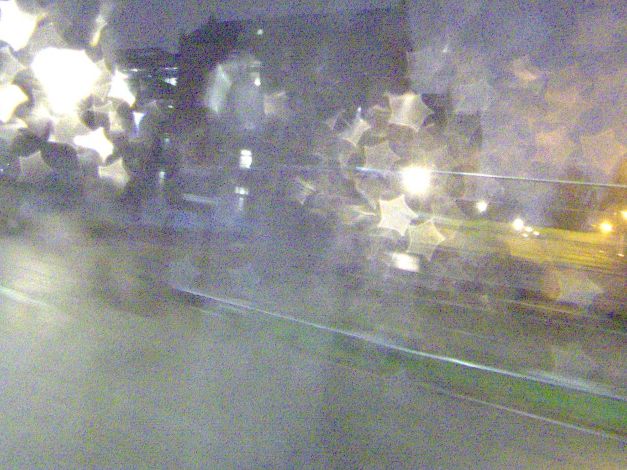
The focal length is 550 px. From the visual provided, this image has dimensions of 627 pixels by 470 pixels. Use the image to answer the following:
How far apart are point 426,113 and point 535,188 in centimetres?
861

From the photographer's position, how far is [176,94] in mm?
55560

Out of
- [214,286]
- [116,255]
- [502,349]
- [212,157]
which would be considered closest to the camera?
[502,349]

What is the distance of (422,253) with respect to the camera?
1464cm

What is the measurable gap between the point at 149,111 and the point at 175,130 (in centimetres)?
441

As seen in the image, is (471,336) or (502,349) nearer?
(502,349)

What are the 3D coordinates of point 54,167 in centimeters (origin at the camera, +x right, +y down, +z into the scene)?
(-848, -214, 1698)

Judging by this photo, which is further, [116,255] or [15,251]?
[116,255]

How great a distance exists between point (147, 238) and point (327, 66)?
20.1 metres

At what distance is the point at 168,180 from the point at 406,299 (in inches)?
1907

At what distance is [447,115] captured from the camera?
531 inches

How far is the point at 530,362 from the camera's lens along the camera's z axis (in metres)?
6.73

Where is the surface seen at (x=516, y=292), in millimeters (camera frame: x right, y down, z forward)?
(4787, 1295, 13679)

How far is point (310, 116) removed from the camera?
2166 millimetres

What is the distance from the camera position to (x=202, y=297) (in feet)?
30.4

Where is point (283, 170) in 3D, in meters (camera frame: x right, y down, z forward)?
(-0.12, -0.25, 2.17)

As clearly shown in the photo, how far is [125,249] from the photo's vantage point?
14.7 metres

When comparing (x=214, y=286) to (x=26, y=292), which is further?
(x=214, y=286)

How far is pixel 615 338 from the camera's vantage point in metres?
9.52

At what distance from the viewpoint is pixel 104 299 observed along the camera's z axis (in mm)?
8204

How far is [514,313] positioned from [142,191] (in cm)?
5175

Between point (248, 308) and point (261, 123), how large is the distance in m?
44.2

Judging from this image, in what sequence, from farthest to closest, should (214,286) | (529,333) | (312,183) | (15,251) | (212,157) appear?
(212,157), (15,251), (214,286), (529,333), (312,183)
